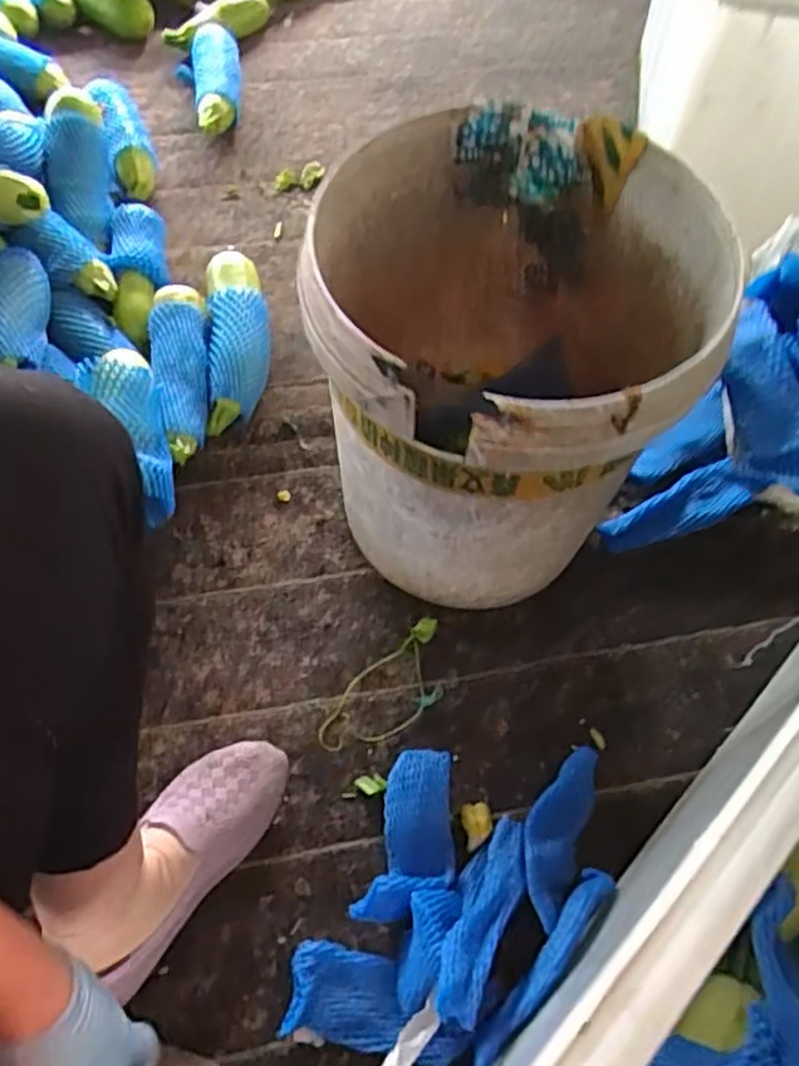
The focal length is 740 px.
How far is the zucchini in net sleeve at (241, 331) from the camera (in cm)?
89.4
